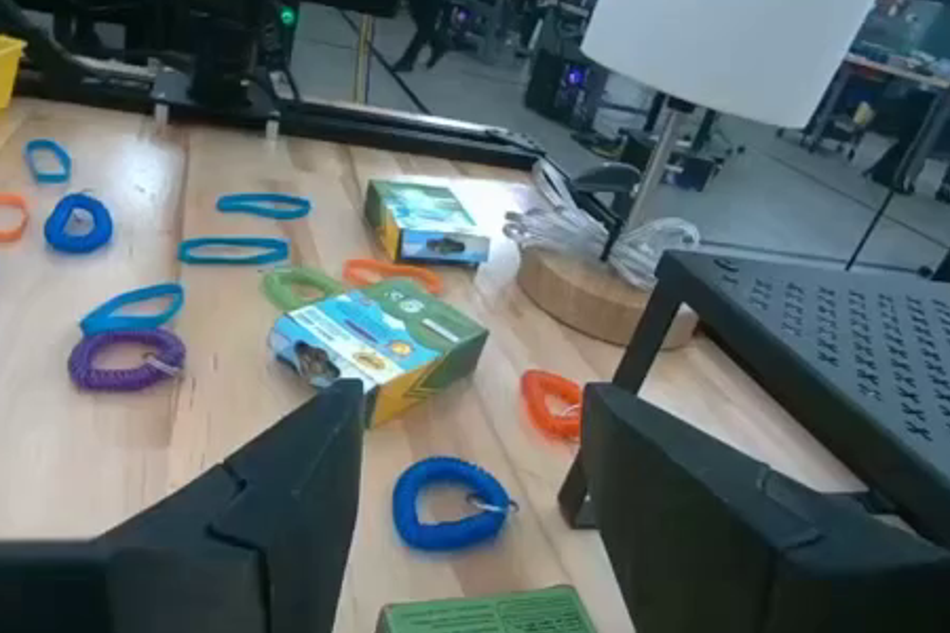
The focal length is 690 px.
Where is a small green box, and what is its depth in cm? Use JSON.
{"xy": [514, 629], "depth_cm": 22.2}
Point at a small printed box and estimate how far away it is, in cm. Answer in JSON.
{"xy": [419, 220], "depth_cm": 52.2}
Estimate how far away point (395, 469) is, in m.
0.319
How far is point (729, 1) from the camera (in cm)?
37.8
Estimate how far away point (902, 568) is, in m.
0.046
